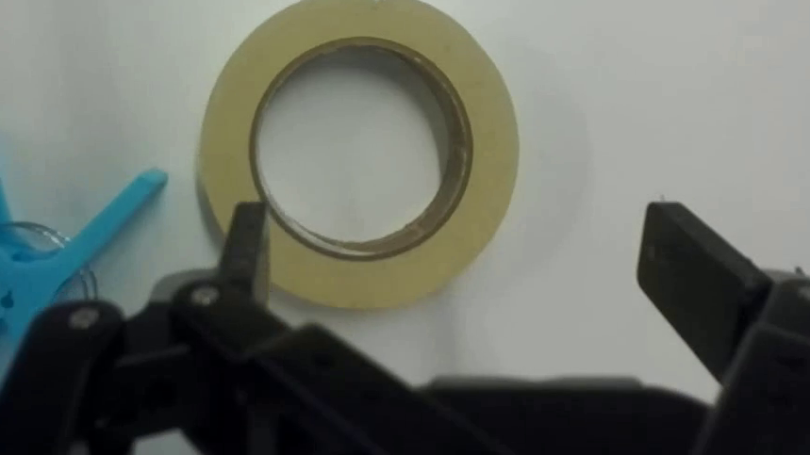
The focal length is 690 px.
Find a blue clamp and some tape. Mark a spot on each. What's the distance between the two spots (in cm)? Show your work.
Blue clamp: at (19, 281), depth ~ 24.7 cm
Tape: at (375, 273), depth ~ 25.5 cm
Difference in the image plane ~ 12.8 cm
Depth difference = 25.5 - 24.7 = 0.8 cm
Distance = sqrt(difference in the image plane**2 + depth difference**2) = sqrt(12.8**2 + 0.8**2) = 12.8 cm
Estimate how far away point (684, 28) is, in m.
0.272
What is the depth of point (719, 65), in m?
0.274
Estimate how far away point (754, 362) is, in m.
0.091
